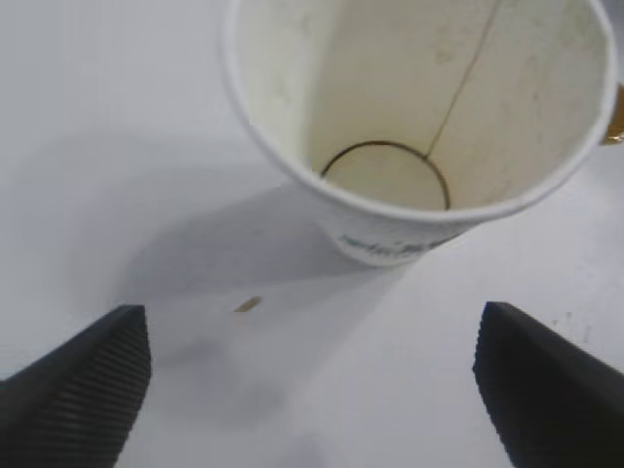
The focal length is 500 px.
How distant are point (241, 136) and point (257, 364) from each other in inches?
4.78

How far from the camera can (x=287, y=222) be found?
0.851 feet

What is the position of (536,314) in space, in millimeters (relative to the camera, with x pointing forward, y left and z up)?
(239, -103, -44)

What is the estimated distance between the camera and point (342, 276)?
24.9cm

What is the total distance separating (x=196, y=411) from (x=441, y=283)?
5.10 inches

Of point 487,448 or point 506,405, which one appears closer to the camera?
point 506,405

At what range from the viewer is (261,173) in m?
0.270

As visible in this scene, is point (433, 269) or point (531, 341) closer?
point (531, 341)

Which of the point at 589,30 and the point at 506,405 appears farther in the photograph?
the point at 589,30

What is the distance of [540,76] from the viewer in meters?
0.163

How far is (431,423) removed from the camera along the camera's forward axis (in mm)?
225

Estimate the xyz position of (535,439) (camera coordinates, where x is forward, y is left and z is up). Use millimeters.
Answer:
(95, -41, -41)

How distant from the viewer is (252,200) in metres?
0.265

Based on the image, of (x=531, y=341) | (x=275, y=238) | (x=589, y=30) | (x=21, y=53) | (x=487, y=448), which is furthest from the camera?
(x=21, y=53)

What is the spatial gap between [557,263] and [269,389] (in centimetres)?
15.1

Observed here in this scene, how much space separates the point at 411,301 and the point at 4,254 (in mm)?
207

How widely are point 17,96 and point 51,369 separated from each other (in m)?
0.258

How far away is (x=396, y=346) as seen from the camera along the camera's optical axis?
0.237 metres

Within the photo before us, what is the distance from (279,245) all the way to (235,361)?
0.060 metres

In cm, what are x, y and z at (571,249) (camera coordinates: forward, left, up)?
(24.9, -12.5, -1.4)

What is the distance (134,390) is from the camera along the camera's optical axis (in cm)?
11.2

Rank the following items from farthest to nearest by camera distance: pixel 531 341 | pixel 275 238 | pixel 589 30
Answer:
pixel 275 238
pixel 589 30
pixel 531 341

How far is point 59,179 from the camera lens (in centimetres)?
27.3
